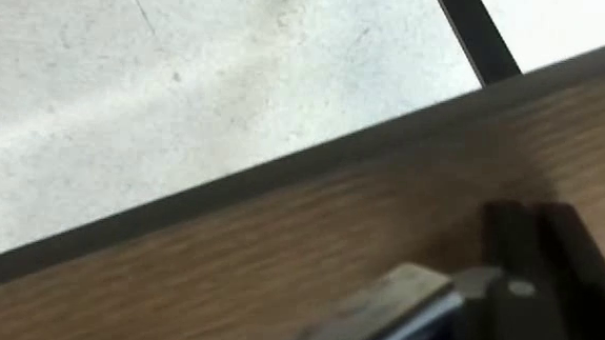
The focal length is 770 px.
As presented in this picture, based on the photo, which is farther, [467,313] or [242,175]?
[242,175]

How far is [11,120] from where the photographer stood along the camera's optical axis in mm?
856

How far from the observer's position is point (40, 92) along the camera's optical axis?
84.7cm

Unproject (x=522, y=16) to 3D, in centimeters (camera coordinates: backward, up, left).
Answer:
(-84.7, 17.4, -24.8)

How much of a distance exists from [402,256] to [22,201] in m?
0.790

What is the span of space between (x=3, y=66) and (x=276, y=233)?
741 mm

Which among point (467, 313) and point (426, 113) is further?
point (426, 113)

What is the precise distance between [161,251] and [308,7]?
697 mm

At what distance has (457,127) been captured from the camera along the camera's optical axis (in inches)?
6.30

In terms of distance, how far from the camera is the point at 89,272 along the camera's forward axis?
16.5 centimetres

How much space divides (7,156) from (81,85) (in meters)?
0.111

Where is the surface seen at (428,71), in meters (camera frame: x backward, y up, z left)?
(-0.871, 0.113, -0.144)

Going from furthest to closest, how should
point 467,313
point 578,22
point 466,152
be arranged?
point 578,22 → point 466,152 → point 467,313

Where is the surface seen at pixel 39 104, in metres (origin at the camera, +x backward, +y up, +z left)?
(-0.852, 0.068, 0.269)

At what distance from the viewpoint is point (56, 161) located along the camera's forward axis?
34.49 inches

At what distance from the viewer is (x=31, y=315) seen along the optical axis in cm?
16.7

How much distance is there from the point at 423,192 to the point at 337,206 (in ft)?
0.062

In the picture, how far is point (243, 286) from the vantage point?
0.168m

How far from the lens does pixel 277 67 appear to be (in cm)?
85.6

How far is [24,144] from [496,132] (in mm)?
779

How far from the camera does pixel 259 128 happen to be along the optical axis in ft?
2.888

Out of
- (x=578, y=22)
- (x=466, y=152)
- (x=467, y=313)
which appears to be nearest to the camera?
(x=467, y=313)

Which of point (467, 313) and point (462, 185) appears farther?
point (462, 185)
